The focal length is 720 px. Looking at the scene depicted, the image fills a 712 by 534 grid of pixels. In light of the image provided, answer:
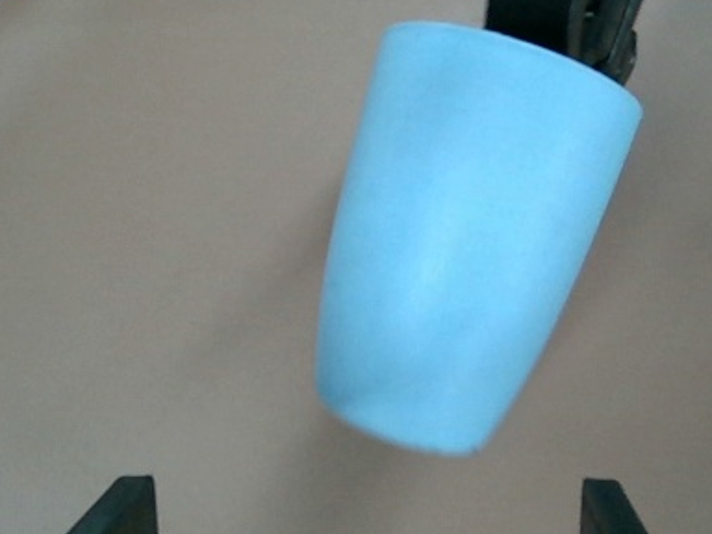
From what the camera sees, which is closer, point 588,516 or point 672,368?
point 588,516

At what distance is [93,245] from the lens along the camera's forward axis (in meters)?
0.590

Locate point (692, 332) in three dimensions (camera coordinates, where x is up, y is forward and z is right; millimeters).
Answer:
(-55, 575, 279)

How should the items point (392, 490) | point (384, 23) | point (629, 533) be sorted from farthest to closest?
point (384, 23) > point (392, 490) > point (629, 533)

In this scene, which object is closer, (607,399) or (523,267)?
(523,267)

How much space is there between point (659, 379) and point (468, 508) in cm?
18.8

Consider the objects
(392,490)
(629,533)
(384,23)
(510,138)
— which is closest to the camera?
(629,533)

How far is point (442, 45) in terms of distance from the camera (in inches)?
9.92

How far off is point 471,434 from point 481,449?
31.6 centimetres

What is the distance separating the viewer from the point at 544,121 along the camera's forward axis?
0.803 ft

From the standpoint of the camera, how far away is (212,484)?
57.0 cm

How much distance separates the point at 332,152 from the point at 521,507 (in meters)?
0.323

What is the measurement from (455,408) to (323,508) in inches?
13.45

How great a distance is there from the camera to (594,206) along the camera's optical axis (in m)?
0.259

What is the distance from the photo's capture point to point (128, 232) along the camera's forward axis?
591 mm

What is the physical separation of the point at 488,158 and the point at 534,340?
0.071 metres

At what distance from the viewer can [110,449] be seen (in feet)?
1.882

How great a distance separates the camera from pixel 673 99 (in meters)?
0.596

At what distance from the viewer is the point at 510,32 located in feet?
0.941

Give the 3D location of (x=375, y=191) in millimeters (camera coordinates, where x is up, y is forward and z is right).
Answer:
(27, 262, 7)

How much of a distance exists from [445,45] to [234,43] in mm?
394

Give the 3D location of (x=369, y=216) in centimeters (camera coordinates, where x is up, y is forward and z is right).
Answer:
(1.9, 26.2, 0.5)

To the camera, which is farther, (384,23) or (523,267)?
(384,23)
